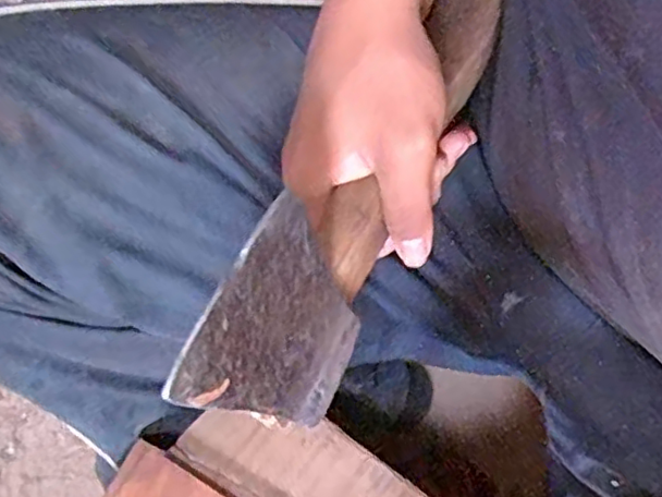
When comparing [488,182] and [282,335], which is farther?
[488,182]

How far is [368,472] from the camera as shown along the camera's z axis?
0.415 m

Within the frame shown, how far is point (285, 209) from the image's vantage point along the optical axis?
233mm

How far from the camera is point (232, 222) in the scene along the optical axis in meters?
0.317

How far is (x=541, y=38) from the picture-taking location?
0.289 meters

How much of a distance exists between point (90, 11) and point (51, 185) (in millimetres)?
89

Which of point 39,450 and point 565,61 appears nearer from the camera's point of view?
point 565,61

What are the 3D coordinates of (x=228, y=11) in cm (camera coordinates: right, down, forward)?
(-5.1, -12.0, 34.9)

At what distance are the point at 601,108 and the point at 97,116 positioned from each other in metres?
0.208

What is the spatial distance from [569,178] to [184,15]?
0.662 ft

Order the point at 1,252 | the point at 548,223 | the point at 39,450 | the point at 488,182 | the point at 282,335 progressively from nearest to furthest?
1. the point at 282,335
2. the point at 1,252
3. the point at 548,223
4. the point at 488,182
5. the point at 39,450

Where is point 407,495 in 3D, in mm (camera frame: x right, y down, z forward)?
(48, 151, 408)

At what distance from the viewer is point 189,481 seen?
0.400 m

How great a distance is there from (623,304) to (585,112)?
9.4 centimetres

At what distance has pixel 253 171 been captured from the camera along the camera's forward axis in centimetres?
32.1

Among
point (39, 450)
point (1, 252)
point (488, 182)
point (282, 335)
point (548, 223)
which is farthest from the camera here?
point (39, 450)

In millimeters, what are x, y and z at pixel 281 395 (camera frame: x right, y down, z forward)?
(-19, 58, 270)

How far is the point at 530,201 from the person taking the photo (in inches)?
12.87

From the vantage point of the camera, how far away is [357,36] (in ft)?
0.939

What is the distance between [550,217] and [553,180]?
0.022 metres

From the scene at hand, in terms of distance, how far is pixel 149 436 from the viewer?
500 mm

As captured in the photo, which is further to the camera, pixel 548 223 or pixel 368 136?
pixel 548 223

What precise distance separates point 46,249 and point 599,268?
9.52 inches
